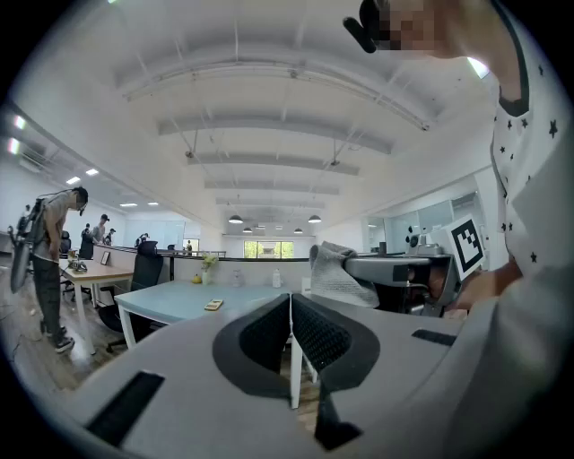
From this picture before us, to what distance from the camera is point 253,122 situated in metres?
2.257

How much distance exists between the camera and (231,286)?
45.78 inches

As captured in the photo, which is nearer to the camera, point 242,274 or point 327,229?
point 242,274

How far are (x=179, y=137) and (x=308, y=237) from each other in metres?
6.199

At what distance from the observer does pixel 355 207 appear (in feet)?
14.767

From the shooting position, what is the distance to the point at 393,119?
6.266 ft

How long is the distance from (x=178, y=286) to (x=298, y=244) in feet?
18.793

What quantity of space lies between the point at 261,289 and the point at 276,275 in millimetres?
186

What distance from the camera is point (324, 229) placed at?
651.0cm

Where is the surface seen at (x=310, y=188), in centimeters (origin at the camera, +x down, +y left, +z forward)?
(-154.0, -91.3, 517.4)

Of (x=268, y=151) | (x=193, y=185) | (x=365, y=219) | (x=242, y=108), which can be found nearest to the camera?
(x=242, y=108)

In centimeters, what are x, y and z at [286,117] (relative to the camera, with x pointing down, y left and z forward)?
(-223.8, 2.1, 230.7)

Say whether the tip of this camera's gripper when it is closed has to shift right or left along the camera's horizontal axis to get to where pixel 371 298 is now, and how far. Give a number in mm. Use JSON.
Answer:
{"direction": "right", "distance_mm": 95}

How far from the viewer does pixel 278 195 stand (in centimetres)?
571.9

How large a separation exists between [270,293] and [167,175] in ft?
12.321

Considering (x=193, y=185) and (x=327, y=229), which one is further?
(x=327, y=229)

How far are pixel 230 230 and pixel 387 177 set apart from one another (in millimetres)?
7017

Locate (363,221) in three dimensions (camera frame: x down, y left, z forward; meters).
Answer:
(-0.205, -2.712, 4.450)

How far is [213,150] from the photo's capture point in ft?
10.272

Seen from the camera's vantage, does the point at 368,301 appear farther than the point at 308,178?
No

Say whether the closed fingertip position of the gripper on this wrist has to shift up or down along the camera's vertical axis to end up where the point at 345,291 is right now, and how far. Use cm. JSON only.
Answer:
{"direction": "down", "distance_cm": 2.2}

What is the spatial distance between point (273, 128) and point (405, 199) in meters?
3.355

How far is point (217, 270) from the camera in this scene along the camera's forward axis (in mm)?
1268

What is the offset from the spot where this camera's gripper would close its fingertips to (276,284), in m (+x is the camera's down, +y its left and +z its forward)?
(0.477, 0.109, 1.086)

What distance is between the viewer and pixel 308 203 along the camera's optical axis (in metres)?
6.311

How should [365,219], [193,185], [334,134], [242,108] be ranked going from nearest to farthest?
[242,108]
[334,134]
[193,185]
[365,219]

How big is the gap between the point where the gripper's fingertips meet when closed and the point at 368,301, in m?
0.102
